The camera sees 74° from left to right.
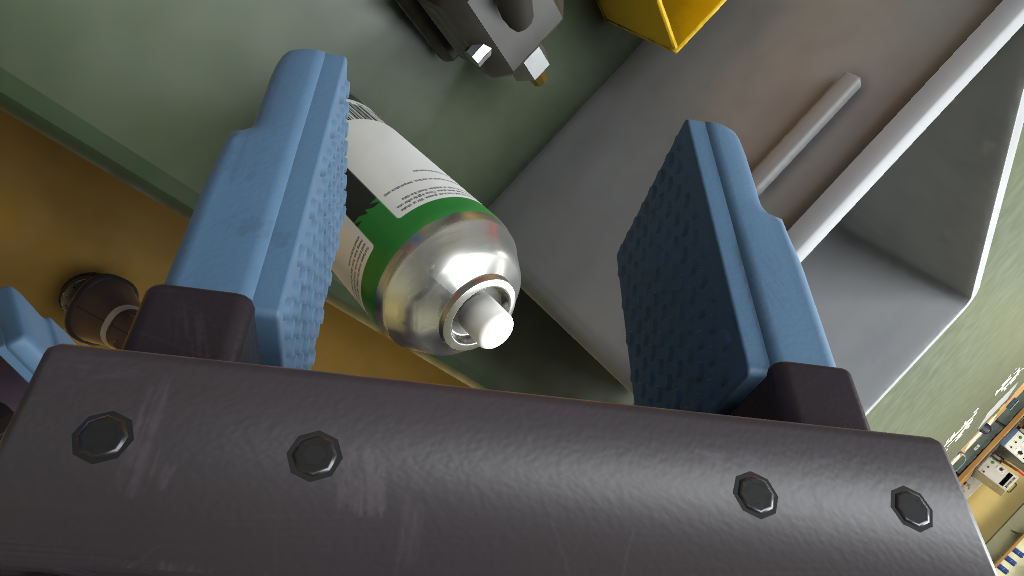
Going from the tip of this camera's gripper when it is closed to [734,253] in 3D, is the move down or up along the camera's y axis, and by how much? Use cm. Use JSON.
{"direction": "down", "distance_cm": 1.7}

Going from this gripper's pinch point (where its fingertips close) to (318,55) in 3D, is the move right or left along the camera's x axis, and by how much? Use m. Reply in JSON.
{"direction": "left", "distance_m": 0.028}

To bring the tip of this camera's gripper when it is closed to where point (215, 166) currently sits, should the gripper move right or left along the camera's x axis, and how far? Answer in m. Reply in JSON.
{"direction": "left", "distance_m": 0.037}

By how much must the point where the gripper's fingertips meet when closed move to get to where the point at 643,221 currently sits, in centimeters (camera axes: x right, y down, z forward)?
(2.8, 0.9, 0.5)

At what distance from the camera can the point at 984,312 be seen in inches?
68.68

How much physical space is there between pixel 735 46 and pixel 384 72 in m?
0.21

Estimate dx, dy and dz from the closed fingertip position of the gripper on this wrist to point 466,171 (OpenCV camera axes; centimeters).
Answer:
(-2.6, -4.8, 28.6)

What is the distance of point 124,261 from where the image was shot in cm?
126.6

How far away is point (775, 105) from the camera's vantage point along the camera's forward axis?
37.5 cm

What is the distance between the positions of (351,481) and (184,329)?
27 millimetres

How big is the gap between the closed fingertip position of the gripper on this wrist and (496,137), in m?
0.29

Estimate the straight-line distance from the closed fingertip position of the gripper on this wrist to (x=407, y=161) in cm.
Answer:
15.7

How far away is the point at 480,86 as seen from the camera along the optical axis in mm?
386

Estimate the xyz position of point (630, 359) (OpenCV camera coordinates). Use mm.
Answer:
(23, 14, 131)

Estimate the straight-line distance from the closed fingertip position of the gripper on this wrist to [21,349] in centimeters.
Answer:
21.6

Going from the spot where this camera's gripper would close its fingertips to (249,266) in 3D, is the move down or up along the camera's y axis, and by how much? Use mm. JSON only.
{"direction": "down", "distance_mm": 20}

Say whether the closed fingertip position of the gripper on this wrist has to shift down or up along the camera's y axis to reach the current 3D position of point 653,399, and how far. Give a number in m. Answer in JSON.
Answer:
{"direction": "down", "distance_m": 0.041}

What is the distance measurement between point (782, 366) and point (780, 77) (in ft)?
1.12

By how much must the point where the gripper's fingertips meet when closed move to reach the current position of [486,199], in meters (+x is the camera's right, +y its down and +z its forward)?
(-0.014, -0.034, 0.310)

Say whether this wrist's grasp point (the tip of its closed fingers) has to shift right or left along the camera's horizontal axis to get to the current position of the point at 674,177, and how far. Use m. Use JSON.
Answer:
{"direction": "right", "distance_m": 0.031}
